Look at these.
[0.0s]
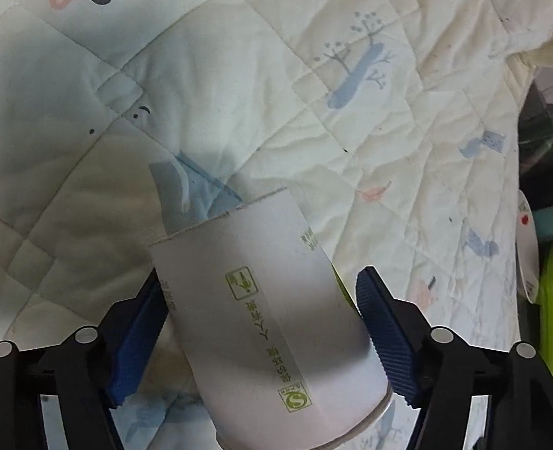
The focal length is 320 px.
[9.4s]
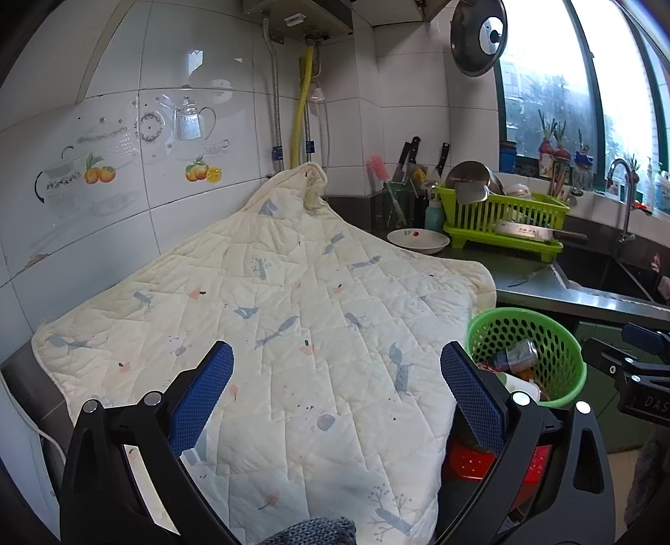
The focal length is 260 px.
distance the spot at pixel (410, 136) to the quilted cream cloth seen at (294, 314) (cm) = 84.5
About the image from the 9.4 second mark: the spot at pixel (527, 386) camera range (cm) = 30.8
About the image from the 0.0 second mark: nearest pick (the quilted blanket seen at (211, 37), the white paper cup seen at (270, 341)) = white paper cup
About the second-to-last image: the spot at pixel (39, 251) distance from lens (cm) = 9.6
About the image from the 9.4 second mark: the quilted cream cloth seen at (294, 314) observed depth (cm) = 44.8
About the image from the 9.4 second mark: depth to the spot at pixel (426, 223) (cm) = 82.4
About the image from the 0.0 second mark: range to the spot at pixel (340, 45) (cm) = 14.5
